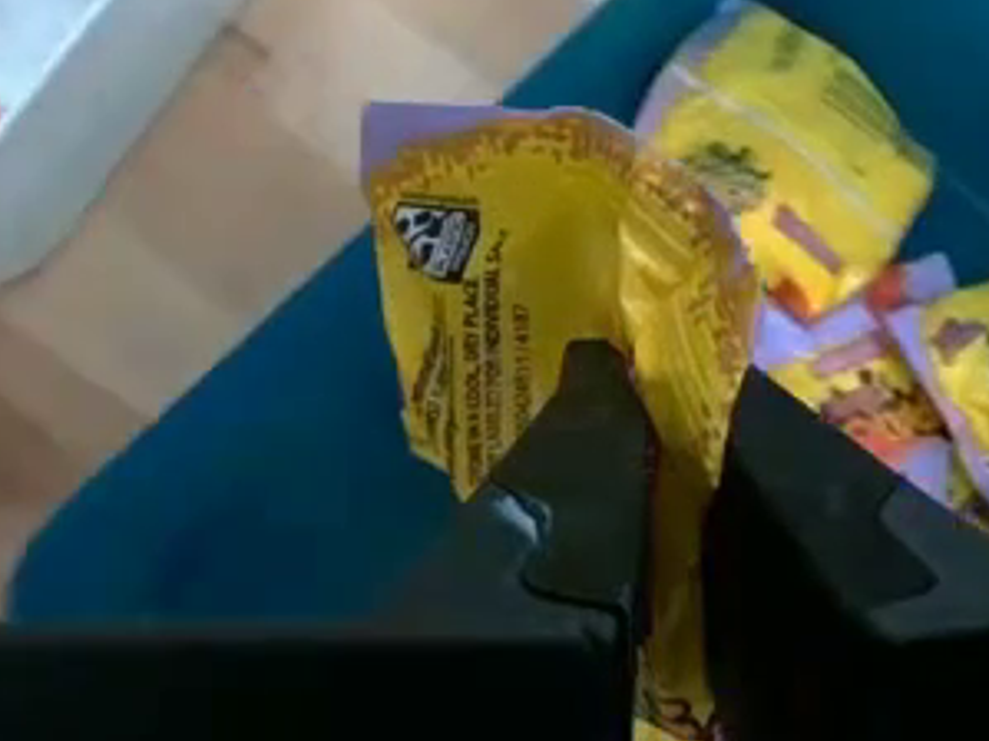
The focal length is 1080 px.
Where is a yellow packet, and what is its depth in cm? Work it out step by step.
Location: (769, 114)
Opposite edges: (696, 38), (885, 264)
Apparent size = sqrt((885 - 696)^2 + (264 - 38)^2) = 295 px
True size ≈ 8.1 cm
Distance = focal length * true size / apparent size = 1080 * 8.1 / 295 = 29.7 cm
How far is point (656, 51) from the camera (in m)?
0.301
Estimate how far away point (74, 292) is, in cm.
24.4
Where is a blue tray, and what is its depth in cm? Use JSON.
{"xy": [262, 511], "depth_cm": 23.9}
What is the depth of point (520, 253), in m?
0.109
